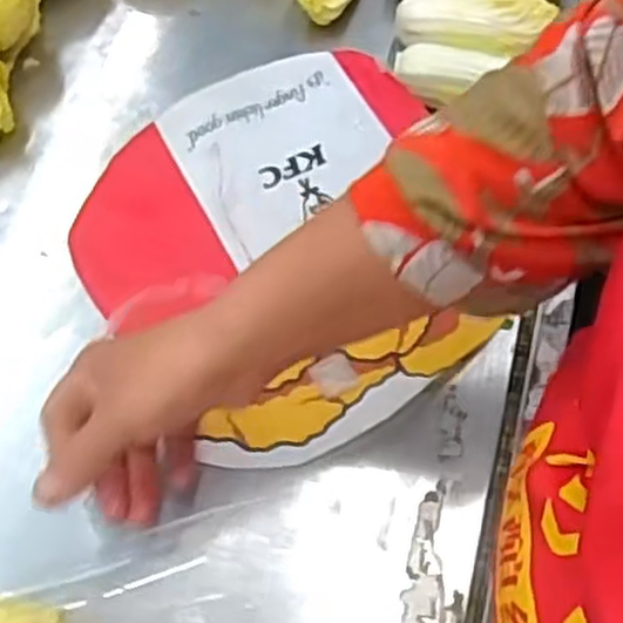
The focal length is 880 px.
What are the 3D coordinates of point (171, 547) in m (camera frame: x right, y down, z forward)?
(-0.075, 0.127, 0.473)

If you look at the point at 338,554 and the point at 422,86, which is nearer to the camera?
the point at 338,554

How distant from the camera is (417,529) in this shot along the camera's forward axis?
0.482 meters

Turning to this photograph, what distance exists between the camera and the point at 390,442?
1.638 ft

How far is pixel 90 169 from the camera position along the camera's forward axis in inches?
22.87

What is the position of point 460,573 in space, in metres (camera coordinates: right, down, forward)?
(0.078, 0.138, 0.469)

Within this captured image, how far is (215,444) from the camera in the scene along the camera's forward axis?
19.63 inches

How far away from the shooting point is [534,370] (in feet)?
1.632

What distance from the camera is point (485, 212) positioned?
35.4 centimetres

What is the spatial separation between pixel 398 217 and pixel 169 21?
0.366 meters

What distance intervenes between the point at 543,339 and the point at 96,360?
0.816 feet

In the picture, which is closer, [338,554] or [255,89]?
[338,554]

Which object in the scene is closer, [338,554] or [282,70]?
[338,554]

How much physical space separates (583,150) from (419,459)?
0.219 m

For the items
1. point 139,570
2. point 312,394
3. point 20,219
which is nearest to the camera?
point 139,570

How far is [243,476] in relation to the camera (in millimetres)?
492

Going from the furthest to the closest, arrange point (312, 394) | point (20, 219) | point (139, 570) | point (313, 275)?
point (20, 219)
point (312, 394)
point (139, 570)
point (313, 275)

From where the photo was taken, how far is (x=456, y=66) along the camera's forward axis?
1.868 feet

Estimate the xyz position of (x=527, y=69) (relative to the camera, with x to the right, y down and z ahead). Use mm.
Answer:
(84, -94, 345)

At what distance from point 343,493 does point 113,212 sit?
235 millimetres

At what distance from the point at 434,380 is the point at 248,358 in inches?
6.21

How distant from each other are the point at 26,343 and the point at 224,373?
7.69 inches

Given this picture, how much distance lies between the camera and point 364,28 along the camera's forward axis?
641mm
